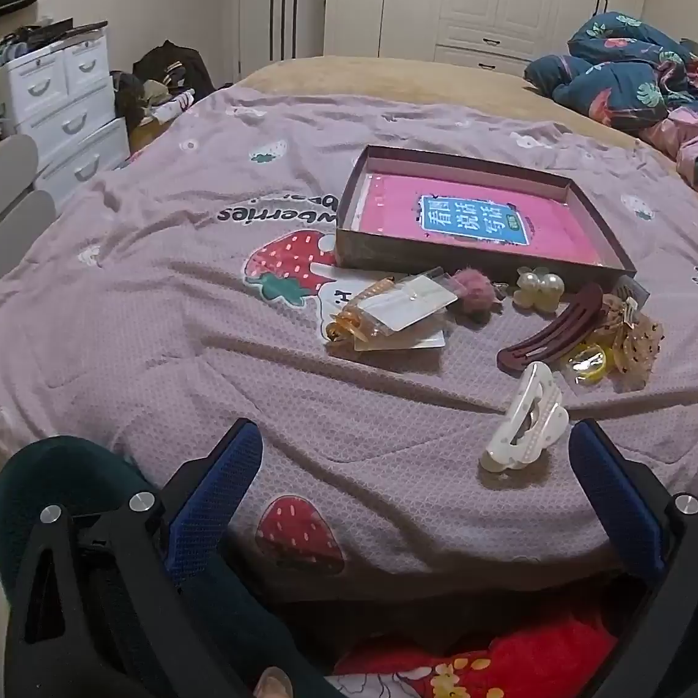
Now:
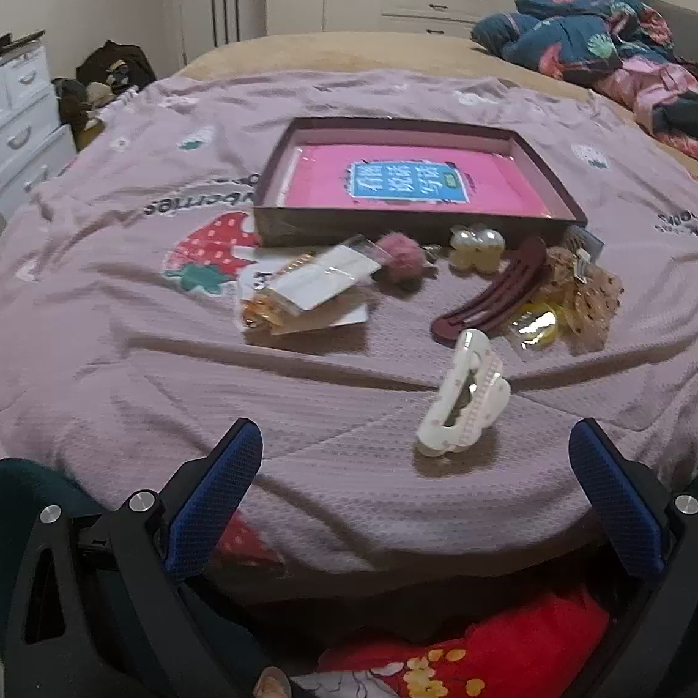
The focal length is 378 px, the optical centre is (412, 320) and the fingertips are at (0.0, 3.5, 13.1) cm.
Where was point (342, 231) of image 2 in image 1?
[419, 261]
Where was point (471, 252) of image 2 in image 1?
[535, 292]
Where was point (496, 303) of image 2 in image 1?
[555, 340]
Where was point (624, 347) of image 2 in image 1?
[662, 388]
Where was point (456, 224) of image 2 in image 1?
[523, 265]
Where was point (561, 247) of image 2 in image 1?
[612, 294]
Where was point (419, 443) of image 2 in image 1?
[486, 458]
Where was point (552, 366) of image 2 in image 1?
[600, 400]
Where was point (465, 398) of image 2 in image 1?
[527, 421]
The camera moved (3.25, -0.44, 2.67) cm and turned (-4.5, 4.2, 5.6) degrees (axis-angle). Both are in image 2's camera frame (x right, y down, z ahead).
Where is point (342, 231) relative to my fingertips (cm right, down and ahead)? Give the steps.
Match in image 1: (419, 261)
Lens distortion: small
With the camera's turn undone = (419, 261) rotated by (4.5, -4.2, -5.6) degrees = (384, 231)
Shift in x = 384 - 342 = 42 px
Pixels from centre = 384 - 412 = -28 px
Depth = (focal length × move right - pixels from centre × move ahead) / shift = (378 × 3.25 - (-28) × 2.67) / 42 = (1228.5 - (-74.76)) / 42 = 1303.26 / 42 = 31.0 cm
Right of the camera ≈ -6.0 cm
Down from the camera ≈ -7.6 cm
From the fingertips = (right, down, depth) - fingertips = (-6.0, -7.6, 31.0) - (0.0, 3.5, 13.1) = (-6.0, -11.1, 17.9) cm
Would the fingertips close on that exact spot? no
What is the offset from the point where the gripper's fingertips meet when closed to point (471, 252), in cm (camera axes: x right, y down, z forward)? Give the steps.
Match in image 1: (535, 292)
Lens distortion: too large to triangulate
Estimated depth ≈ 29.2 cm
Right of the camera ≈ 4.7 cm
Down from the camera ≈ -5.4 cm
From the fingertips = (right, down, depth) - fingertips = (4.7, -5.4, 29.2) - (0.0, 3.5, 13.1) = (4.7, -8.9, 16.1) cm
Would the fingertips close on that exact spot? no
